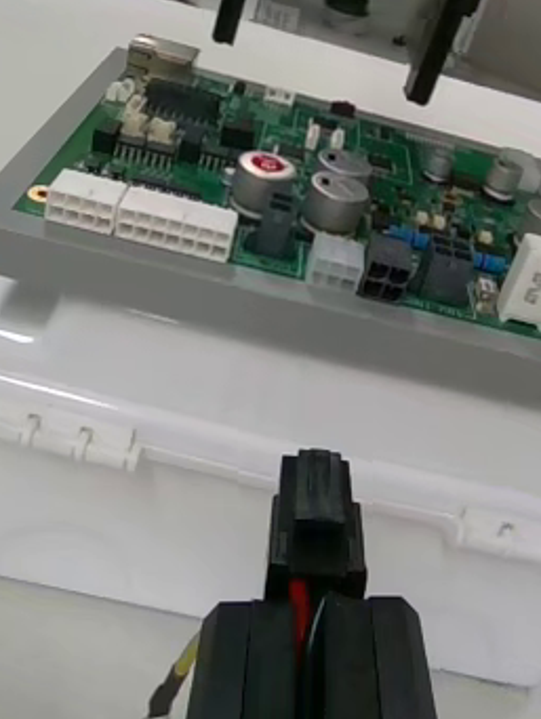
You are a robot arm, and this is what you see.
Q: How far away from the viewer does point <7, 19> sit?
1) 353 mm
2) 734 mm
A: 2
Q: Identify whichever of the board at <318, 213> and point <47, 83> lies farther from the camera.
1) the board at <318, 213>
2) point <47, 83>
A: 2
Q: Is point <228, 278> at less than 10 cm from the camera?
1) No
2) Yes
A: 1
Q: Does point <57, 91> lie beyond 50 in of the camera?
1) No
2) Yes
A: 1
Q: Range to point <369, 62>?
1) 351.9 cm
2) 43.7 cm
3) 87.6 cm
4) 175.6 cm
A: 3
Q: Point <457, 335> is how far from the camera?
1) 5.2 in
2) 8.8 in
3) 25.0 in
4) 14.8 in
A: 2
